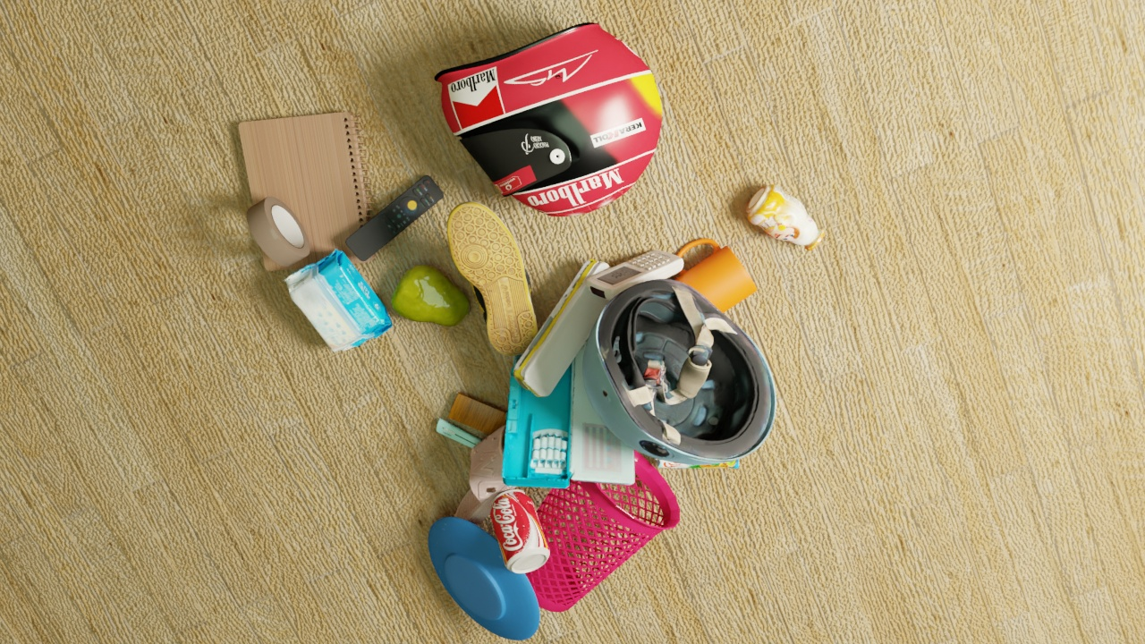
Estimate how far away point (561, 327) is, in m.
1.12
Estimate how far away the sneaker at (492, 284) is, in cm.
112.4
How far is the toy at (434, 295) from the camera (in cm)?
118.7
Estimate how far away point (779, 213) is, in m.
1.11
